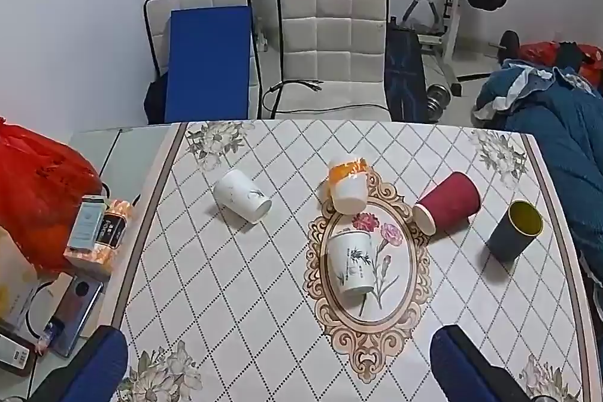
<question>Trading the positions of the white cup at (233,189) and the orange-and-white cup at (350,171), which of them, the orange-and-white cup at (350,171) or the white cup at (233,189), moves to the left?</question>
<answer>the orange-and-white cup</answer>
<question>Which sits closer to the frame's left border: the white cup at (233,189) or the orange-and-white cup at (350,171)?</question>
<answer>the white cup</answer>
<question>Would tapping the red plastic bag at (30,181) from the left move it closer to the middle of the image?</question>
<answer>yes</answer>
